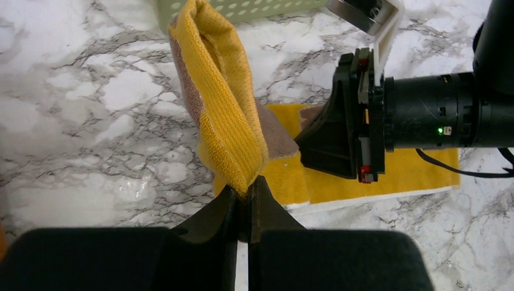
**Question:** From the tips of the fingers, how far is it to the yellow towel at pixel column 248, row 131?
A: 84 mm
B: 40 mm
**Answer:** B

